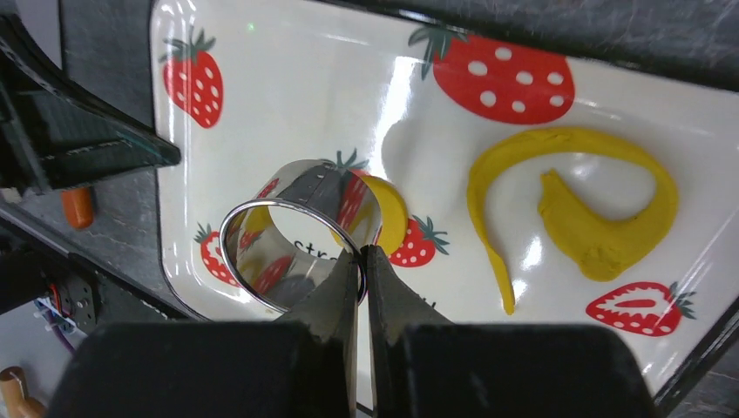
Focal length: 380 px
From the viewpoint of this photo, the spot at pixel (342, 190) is 14.2 cm away.
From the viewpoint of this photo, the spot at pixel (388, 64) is 19.8 cm away.
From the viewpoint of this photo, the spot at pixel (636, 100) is 15.7 cm away.
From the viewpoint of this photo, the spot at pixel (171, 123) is 27.3 cm away.
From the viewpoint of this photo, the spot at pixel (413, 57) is 19.2 cm away.
